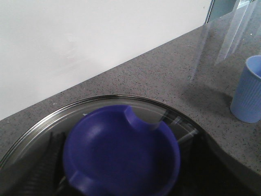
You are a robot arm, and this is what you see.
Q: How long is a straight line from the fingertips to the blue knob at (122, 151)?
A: Approx. 5 millimeters
